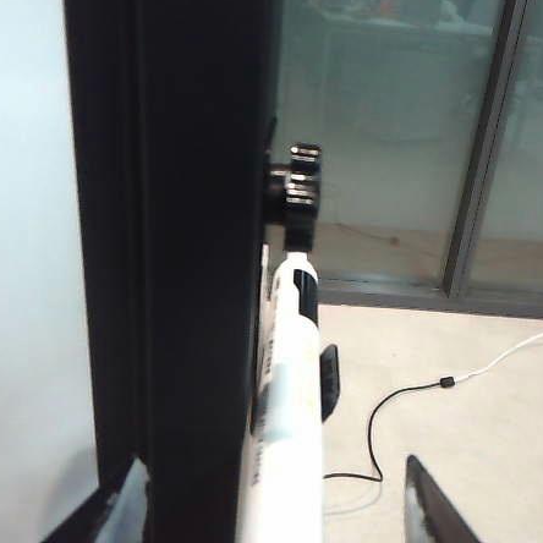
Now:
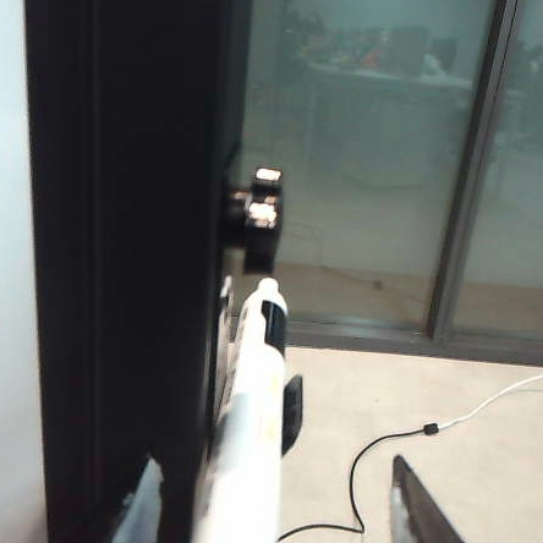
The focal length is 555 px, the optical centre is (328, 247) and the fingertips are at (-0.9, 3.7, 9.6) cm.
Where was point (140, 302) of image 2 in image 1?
[187, 284]
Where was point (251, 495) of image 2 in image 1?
[297, 464]
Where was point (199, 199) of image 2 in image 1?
[244, 185]
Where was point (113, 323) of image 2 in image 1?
[161, 304]
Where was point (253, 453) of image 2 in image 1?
[296, 422]
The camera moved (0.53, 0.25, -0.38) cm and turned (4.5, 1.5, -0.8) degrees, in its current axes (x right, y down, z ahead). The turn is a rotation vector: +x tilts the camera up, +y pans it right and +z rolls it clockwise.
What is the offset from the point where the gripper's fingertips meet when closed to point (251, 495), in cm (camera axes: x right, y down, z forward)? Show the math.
In image 1: (297, 464)
Lens distortion: small
With the camera's turn undone = (297, 464) rotated by (-4.5, -1.5, 0.8) degrees = (278, 516)
Shift in x = 278 - 251 = 27 px
Pixels from centre = 278 - 328 = -50 px
Depth = (focal length · move right - pixels from centre · move ahead) / shift = (555 · 0.53 - (-50) · (-0.38)) / 27 = (294.15 - 19) / 27 = 275.15 / 27 = 10.2 cm
Right of the camera = (x - centre x) · depth / focal length = (251 - 328) · 10.2 / 555 = -1.4 cm
Down from the camera = (y - centre y) · depth / focal length = (495 - 247) · 10.2 / 555 = 4.6 cm
From the fingertips = (right, down, depth) - fingertips = (-1.4, 4.6, 10.2) - (-0.9, 3.7, 9.6) = (-0.5, 0.9, 0.6) cm
Between the fingers? maybe
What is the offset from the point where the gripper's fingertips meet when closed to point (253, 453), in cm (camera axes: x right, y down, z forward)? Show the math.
In image 1: (296, 422)
Lens distortion: small
With the camera's turn undone = (296, 422) rotated by (-4.5, -1.5, 0.8) degrees = (277, 471)
Shift in x = 277 - 253 = 24 px
Pixels from centre = 277 - 328 = -51 px
Depth = (focal length · move right - pixels from centre · move ahead) / shift = (555 · 0.53 - (-51) · (-0.38)) / 24 = (294.15 - 19.38) / 24 = 274.77 / 24 = 11.4 cm
Right of the camera = (x - centre x) · depth / focal length = (253 - 328) · 11.4 / 555 = -1.5 cm
Down from the camera = (y - centre y) · depth / focal length = (453 - 247) · 11.4 / 555 = 4.2 cm
From the fingertips = (right, down, depth) - fingertips = (-1.5, 4.2, 11.4) - (-0.9, 3.7, 9.6) = (-0.6, 0.5, 1.8) cm
Between the fingers? maybe
